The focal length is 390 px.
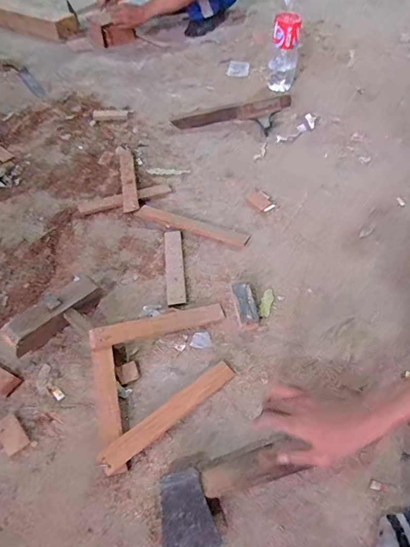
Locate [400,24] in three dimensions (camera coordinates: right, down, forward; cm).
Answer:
(79.4, -99.6, 162.2)

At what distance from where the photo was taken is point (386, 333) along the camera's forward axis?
0.69m

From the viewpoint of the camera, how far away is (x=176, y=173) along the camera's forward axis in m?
1.06

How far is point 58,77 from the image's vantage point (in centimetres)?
143.1

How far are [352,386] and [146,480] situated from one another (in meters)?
0.36

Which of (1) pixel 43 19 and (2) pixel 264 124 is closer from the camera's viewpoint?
(2) pixel 264 124

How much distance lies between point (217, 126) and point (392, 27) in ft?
3.38

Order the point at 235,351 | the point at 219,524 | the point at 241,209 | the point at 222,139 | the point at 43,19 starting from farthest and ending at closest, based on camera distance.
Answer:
the point at 43,19 → the point at 222,139 → the point at 241,209 → the point at 235,351 → the point at 219,524

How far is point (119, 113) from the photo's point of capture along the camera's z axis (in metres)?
1.25

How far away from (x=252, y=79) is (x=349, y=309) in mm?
992

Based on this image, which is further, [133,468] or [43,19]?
[43,19]

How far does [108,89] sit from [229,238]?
0.81 meters

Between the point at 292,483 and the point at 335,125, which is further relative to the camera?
the point at 335,125

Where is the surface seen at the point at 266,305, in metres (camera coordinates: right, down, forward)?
(0.120, 0.064, 0.749)

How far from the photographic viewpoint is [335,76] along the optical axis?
54.96 inches

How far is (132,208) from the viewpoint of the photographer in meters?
0.95

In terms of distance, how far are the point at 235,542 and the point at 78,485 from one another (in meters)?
0.24

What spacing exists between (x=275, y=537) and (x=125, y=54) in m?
1.60

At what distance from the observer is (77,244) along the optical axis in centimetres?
90.9

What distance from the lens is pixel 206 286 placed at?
2.636 ft

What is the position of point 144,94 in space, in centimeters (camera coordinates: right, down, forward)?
(-19.3, -58.2, 135.4)

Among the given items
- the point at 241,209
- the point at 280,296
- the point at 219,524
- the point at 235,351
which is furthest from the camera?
the point at 241,209

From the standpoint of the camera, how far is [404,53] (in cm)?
141.5
